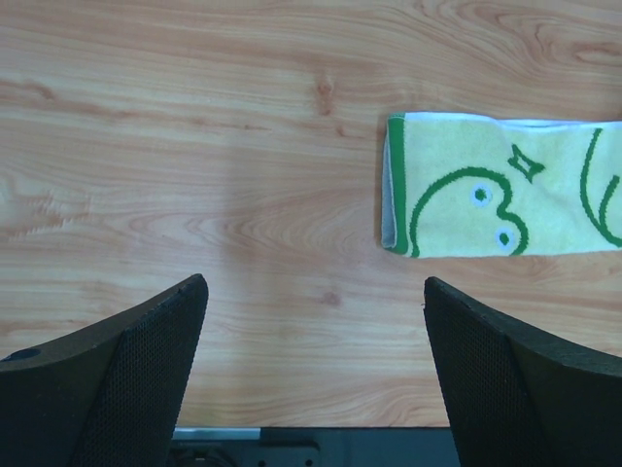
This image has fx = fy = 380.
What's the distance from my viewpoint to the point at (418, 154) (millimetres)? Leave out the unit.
315
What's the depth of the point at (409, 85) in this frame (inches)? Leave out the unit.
12.6
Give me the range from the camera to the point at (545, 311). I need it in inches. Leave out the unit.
14.1
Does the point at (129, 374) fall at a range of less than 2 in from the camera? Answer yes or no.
No
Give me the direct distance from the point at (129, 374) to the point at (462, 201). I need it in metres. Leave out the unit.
0.302
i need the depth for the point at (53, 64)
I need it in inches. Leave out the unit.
10.9
